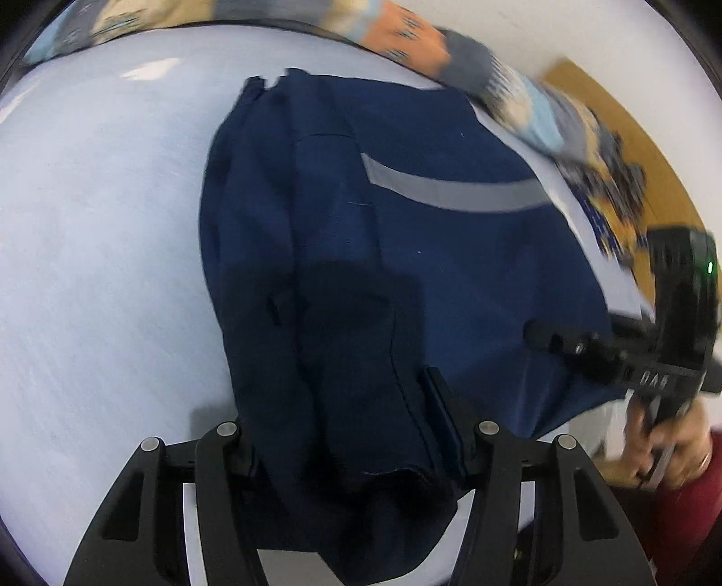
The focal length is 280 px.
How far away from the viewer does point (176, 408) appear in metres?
0.098

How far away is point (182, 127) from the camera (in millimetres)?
157

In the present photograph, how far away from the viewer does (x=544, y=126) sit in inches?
20.29

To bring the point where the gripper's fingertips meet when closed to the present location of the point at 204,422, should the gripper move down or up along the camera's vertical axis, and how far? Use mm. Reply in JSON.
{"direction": "down", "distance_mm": 19}

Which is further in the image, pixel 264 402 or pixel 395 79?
pixel 395 79

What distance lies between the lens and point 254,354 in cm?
8.1

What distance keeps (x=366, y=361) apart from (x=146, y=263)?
126 mm

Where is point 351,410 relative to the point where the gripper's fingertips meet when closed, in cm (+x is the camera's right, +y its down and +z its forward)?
(-0.2, -0.4, -5.6)

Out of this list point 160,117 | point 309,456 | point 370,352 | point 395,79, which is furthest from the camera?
point 395,79

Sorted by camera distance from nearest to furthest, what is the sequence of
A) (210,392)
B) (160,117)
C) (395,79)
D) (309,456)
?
(309,456) < (210,392) < (160,117) < (395,79)

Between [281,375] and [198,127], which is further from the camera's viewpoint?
[198,127]

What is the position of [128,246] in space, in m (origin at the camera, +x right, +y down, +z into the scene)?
(-0.129, -0.031, 0.113)

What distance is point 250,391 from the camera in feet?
0.247

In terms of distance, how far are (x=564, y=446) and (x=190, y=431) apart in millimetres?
140

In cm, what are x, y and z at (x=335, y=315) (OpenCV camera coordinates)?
(-0.8, 0.4, 9.2)

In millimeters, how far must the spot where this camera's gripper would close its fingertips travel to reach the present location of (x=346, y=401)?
54

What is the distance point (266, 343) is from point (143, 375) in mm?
74

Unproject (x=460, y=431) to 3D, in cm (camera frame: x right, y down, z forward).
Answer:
(2.8, 3.6, 6.8)

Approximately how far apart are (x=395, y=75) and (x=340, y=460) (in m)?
0.571

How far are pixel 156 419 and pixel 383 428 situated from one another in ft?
0.334

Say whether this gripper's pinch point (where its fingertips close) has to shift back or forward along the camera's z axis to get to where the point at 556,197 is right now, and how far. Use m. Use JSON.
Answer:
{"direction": "forward", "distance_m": 0.328}

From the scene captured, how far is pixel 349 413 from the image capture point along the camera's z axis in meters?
0.074

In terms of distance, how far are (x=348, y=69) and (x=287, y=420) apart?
46.6 centimetres

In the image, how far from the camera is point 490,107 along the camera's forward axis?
50.3 cm

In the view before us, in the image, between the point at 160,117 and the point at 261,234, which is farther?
the point at 160,117

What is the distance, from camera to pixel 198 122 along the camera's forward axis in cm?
16.5

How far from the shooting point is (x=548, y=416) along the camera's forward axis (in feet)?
0.449
